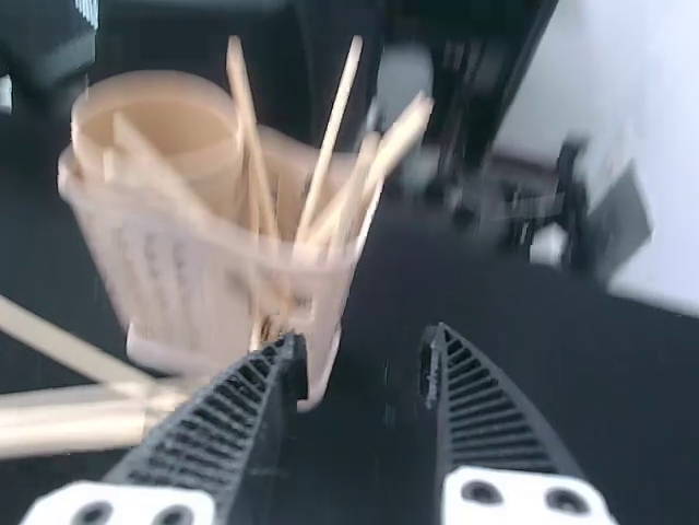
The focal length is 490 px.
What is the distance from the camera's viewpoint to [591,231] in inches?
33.63

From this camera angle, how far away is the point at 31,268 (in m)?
0.355

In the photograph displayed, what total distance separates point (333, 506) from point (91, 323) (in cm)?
20.0

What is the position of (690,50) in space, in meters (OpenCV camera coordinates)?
(0.568, -0.335, 0.804)

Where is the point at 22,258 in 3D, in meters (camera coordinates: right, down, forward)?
(-0.232, 0.002, 0.358)

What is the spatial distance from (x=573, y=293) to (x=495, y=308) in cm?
7.7

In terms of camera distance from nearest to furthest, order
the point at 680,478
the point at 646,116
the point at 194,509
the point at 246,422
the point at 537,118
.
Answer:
the point at 194,509
the point at 246,422
the point at 680,478
the point at 646,116
the point at 537,118

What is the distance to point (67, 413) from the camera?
0.301 meters

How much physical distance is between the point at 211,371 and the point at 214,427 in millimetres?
252

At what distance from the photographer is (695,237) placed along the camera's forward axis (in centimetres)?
70.6

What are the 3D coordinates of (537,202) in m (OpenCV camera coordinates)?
(0.379, -0.103, 0.966)

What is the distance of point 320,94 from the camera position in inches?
20.15

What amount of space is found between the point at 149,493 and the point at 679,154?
0.923 meters

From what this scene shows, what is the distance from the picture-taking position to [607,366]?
38.4cm

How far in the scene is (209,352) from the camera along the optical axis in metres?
0.330

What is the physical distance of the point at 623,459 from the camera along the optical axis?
1.122 ft

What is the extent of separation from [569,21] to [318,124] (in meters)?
0.718

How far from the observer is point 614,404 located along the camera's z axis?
36.6 centimetres

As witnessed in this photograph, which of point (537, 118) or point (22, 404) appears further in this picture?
point (537, 118)

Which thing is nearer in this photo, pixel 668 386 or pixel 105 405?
pixel 105 405

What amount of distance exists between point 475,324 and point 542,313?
2.40 inches

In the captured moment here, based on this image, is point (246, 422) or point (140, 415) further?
point (140, 415)

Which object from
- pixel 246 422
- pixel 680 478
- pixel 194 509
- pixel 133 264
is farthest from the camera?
pixel 680 478
